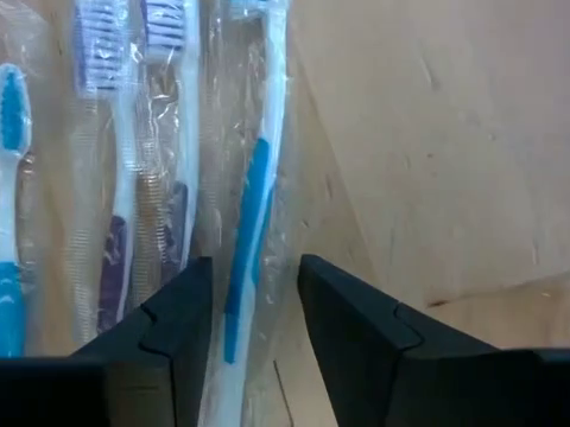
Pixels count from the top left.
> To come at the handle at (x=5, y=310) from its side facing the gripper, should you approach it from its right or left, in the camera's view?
Right
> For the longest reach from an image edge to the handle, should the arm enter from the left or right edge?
Right
